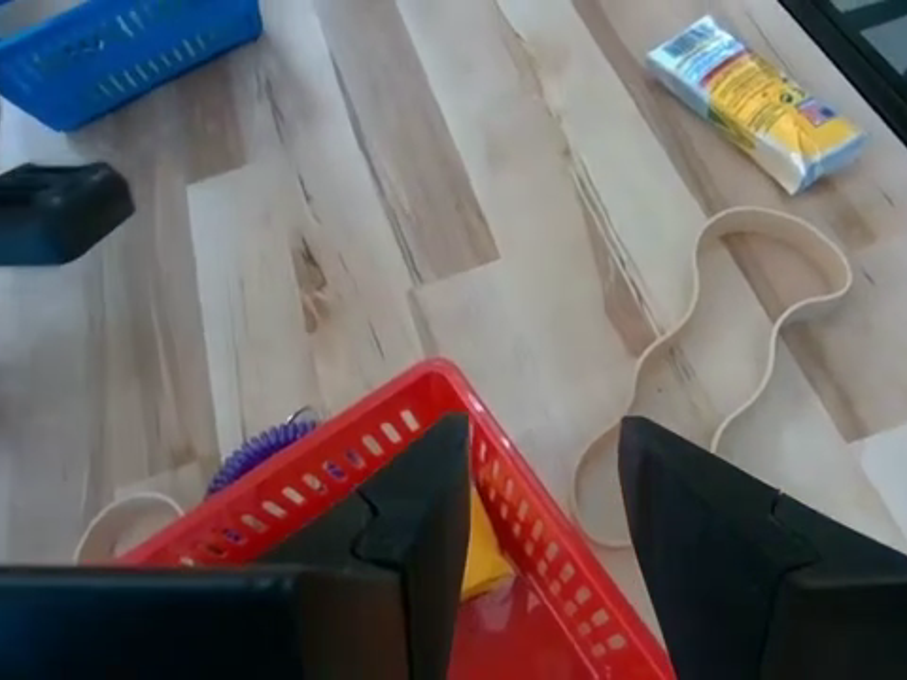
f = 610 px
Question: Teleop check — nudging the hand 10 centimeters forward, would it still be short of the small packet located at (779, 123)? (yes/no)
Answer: Yes.

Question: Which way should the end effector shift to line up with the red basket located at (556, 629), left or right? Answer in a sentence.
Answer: Relative to the gripper, the red basket located at (556, 629) is on the right.

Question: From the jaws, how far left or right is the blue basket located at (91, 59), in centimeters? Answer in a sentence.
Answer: For the fingers to line up with the blue basket located at (91, 59), the hand should shift 20.9 centimeters left.

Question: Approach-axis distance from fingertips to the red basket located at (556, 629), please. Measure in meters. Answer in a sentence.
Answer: In the gripper's forward direction, the gap from the tips to the red basket located at (556, 629) measures 0.057 meters.

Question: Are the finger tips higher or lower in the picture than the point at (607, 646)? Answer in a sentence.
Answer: In the picture, the finger tips appear higher than the point at (607, 646).

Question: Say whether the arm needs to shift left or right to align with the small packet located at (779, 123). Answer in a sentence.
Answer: Measured against the claw, the small packet located at (779, 123) lies right.

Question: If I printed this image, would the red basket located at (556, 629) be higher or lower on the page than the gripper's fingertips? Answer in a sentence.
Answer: In the image, the red basket located at (556, 629) appears lower than the gripper's fingertips.

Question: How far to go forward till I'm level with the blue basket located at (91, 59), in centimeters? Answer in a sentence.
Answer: Counting only the direction the gripper points, the blue basket located at (91, 59) is ahead of the jaw tips by 23.5 centimeters.

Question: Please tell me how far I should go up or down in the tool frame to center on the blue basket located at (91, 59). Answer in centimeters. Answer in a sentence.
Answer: The up/down offset of the blue basket located at (91, 59) from the tool axis, in gripper coordinates, is 8.6 centimeters up.

